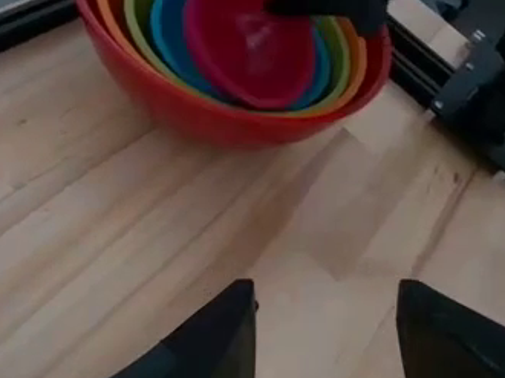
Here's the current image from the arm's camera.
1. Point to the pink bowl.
<253, 39>
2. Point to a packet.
Not visible
